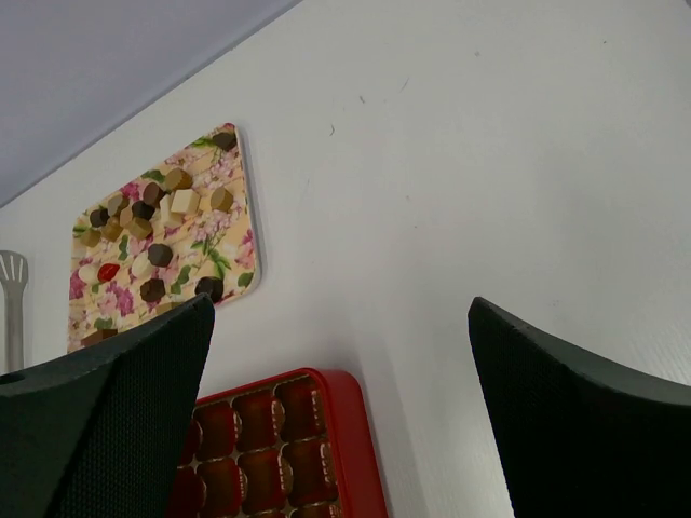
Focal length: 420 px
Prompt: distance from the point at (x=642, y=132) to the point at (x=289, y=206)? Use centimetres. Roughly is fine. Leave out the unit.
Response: 30

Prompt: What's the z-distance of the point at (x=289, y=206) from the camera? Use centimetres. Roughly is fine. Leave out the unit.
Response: 43

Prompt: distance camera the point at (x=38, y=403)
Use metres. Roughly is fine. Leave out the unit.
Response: 0.07

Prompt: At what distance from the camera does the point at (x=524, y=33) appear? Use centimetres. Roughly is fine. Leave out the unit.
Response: 36

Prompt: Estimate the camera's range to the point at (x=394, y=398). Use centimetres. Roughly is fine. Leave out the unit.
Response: 33

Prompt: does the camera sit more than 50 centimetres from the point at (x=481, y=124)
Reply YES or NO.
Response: NO

